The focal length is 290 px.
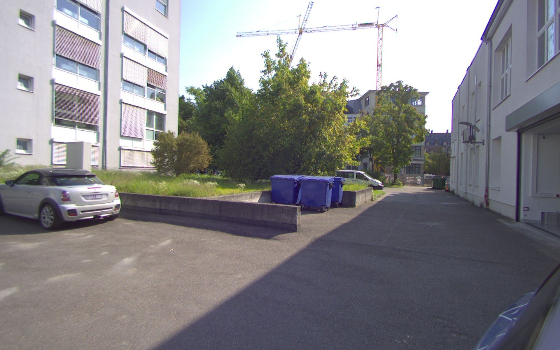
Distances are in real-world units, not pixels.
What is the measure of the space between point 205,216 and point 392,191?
844 inches

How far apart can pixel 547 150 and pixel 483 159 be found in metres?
5.72

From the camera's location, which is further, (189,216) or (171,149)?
(171,149)

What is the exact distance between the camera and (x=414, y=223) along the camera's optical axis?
9234 millimetres

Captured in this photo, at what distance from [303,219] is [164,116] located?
62.2 ft

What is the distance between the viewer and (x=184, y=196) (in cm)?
829

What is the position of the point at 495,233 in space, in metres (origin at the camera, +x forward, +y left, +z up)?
(7.91, -5.99, -1.62)

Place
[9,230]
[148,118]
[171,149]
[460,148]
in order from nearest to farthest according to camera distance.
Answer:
[9,230], [171,149], [460,148], [148,118]

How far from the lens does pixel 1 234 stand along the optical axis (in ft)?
20.0

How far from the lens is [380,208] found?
12.8 metres

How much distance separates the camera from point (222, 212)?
302 inches

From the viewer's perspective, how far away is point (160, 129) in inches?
928

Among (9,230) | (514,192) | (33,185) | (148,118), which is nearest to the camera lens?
(9,230)

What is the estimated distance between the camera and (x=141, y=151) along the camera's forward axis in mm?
21675

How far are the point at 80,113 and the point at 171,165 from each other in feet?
19.4

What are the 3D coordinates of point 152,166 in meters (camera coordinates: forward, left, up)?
(22.59, 9.68, 0.42)

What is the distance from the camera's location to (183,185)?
9037mm

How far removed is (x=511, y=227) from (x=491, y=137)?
7.11 metres

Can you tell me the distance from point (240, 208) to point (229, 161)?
1030cm

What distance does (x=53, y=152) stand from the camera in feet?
51.8

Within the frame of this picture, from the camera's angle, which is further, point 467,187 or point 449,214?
point 467,187

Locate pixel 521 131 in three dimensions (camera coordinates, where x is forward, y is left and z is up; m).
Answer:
(10.43, -8.84, 1.37)

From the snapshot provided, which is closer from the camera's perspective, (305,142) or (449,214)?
(449,214)
